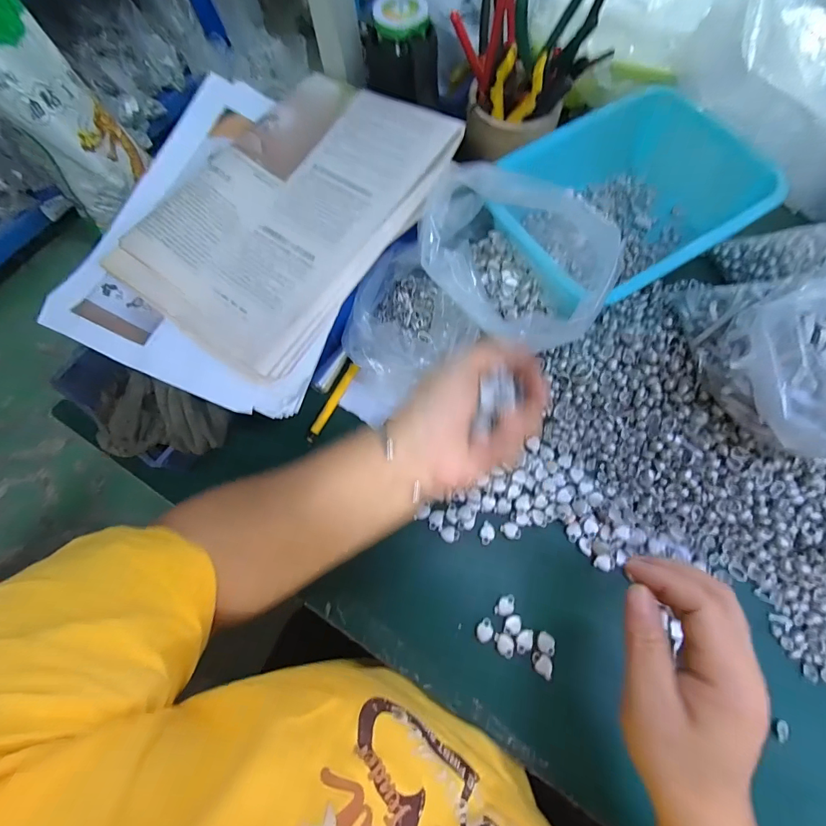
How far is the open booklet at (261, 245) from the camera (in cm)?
35.3
